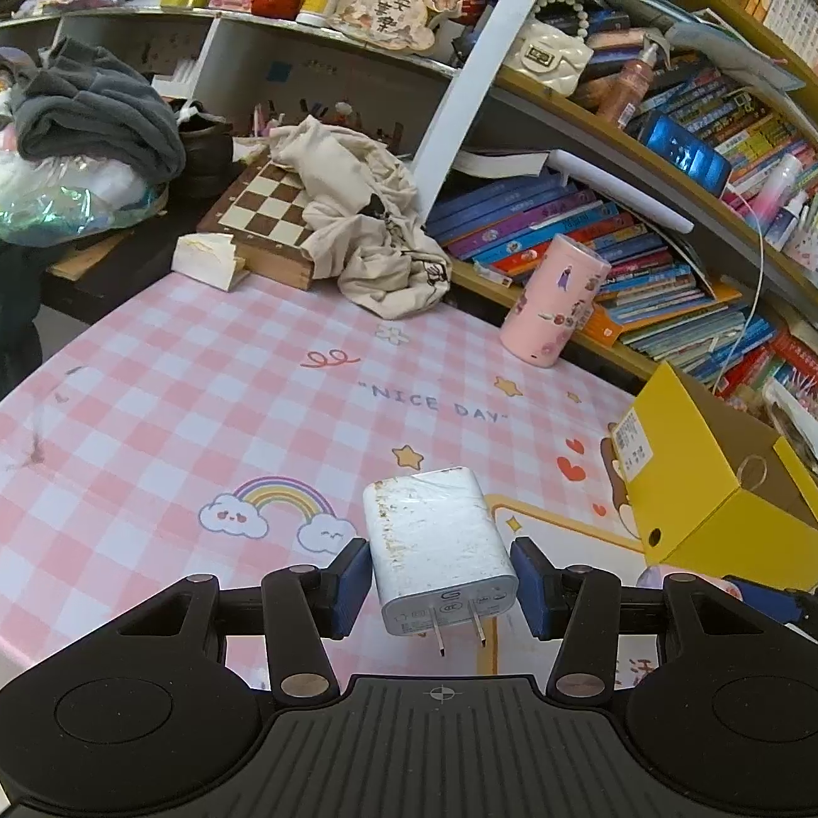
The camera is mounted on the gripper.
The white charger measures 0.040 m across.
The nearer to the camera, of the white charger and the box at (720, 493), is the white charger.
